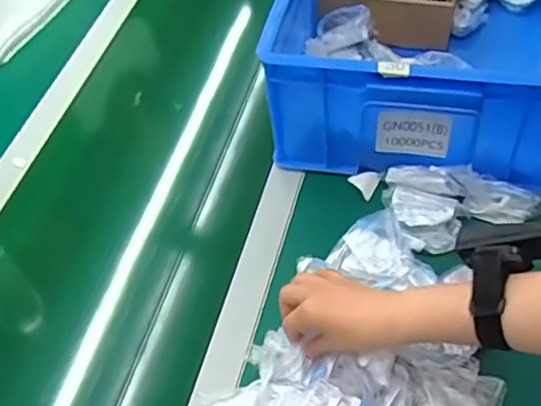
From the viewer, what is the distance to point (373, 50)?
2.830ft

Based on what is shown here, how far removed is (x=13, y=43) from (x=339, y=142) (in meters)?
0.520

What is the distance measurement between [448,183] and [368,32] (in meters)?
0.270

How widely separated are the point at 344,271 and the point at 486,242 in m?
0.206

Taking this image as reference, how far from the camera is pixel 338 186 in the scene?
0.756 metres

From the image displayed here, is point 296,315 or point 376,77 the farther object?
point 376,77

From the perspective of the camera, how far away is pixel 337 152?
747 millimetres

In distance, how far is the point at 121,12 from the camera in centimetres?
96.8

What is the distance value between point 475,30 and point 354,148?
0.319 meters

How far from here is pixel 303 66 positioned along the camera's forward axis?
0.659 metres

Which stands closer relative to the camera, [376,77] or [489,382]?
[489,382]

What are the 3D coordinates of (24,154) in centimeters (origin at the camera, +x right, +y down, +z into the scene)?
(-30.9, -5.9, 82.8)

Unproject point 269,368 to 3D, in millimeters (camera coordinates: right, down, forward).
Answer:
(0, 151, 566)

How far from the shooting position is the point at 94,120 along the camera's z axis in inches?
60.12

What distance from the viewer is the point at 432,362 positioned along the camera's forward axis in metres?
0.549

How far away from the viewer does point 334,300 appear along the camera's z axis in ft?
1.725

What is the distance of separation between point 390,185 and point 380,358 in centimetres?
25.1

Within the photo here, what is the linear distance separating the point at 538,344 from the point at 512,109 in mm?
303

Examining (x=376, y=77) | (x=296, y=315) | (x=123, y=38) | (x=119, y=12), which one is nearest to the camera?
(x=296, y=315)

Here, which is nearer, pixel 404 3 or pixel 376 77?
pixel 376 77

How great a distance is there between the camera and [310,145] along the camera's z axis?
74.9 centimetres

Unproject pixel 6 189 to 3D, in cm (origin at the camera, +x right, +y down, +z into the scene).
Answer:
(-32.5, -1.5, 80.6)

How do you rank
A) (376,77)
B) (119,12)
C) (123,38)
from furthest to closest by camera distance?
(123,38) → (119,12) → (376,77)
